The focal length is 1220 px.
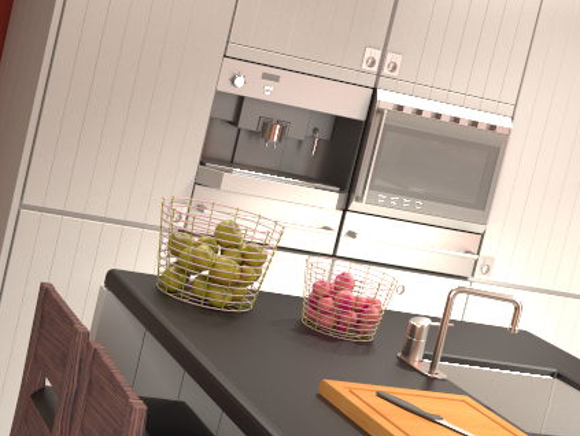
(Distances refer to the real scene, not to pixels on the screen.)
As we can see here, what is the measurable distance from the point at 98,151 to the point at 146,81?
0.99 feet

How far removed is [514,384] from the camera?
3.45m

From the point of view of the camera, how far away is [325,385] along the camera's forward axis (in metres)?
2.65

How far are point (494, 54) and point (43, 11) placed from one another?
1771mm

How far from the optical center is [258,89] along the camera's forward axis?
4451 mm

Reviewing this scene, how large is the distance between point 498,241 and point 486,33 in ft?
2.77

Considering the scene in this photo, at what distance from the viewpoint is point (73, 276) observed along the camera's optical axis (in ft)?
14.2

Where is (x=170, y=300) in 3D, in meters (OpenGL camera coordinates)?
(-0.31, -0.21, -3.15)

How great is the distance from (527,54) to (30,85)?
77.4 inches

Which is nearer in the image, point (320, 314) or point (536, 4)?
point (320, 314)

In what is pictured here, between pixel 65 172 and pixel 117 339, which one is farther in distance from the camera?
pixel 65 172

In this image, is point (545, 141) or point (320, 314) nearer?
point (320, 314)

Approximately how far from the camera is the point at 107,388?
2.49m

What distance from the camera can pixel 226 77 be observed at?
439 cm

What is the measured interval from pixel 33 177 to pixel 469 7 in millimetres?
1802

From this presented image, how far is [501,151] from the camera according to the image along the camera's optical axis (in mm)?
4897

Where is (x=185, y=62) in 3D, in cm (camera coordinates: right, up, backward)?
(-37, 55, -431)

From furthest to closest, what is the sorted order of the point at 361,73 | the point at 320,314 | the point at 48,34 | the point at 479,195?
the point at 479,195 → the point at 361,73 → the point at 48,34 → the point at 320,314

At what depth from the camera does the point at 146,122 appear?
4.30 meters

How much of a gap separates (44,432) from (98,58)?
1.67m

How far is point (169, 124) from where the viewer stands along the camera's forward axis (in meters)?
4.34

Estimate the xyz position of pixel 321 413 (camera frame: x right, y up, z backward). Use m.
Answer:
(0.06, -0.39, -2.53)

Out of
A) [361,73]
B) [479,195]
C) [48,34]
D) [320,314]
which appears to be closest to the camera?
[320,314]
